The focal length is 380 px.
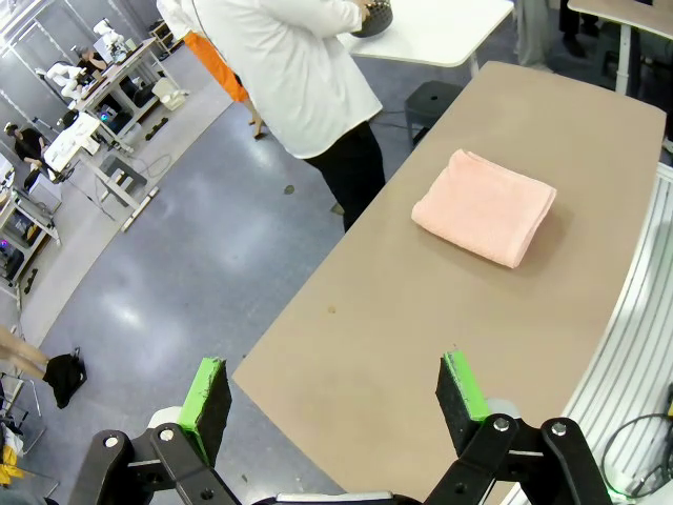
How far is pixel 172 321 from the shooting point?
217.8 centimetres

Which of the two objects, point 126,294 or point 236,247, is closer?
point 236,247

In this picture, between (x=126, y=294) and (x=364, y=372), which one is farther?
(x=126, y=294)

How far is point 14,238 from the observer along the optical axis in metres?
3.276

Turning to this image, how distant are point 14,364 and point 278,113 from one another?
2.542 m

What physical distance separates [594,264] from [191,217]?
2.573 m

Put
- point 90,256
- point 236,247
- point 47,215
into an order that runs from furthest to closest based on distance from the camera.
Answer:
point 47,215 > point 90,256 > point 236,247

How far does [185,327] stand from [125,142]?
3.169 metres

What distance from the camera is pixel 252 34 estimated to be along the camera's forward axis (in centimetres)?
73.5

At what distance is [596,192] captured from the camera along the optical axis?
0.695m

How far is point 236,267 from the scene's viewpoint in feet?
7.248

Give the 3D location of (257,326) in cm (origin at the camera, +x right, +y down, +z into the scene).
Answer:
(-40.7, 35.2, 193.6)

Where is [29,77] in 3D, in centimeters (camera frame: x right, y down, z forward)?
(-494.0, -293.6, 420.1)

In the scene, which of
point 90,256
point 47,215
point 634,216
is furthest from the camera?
point 47,215

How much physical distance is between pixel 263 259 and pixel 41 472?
2.434m

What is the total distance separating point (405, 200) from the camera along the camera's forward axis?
2.870 ft

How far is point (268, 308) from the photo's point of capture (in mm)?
1964

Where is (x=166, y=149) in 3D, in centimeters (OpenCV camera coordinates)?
(-167.7, -108.3, 343.9)

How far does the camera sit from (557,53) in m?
1.911

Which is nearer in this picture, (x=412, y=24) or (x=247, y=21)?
(x=247, y=21)

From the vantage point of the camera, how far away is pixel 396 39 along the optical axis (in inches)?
51.38

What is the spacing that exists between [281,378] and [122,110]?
511.8 centimetres

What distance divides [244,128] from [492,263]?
2789 millimetres
